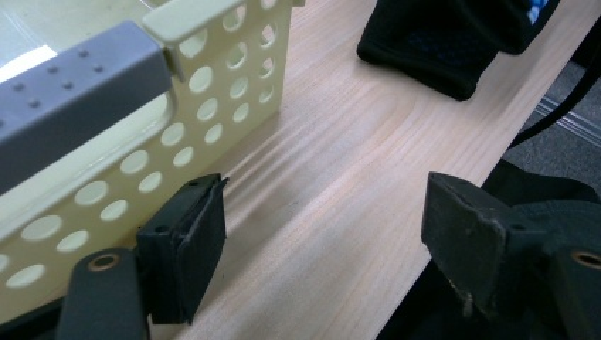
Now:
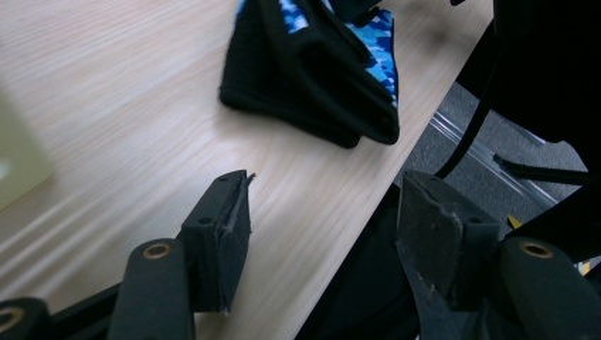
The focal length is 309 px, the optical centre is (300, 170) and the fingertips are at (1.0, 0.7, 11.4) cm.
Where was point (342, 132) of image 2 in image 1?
[457, 82]
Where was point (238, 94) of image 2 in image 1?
[371, 47]
